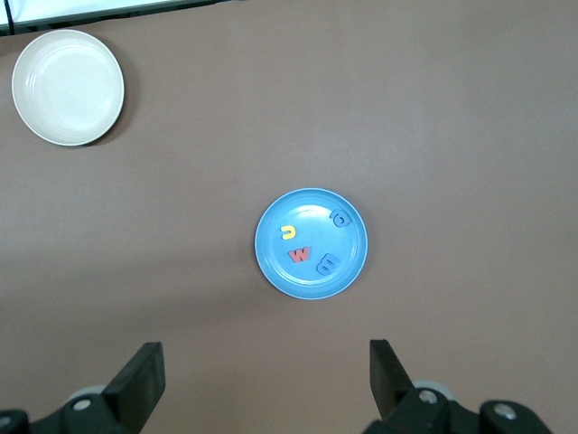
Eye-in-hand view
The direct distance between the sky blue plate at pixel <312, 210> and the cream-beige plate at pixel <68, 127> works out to 467 millimetres.
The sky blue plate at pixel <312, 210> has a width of 201 millimetres.
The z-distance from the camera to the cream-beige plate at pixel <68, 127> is 628 millimetres.
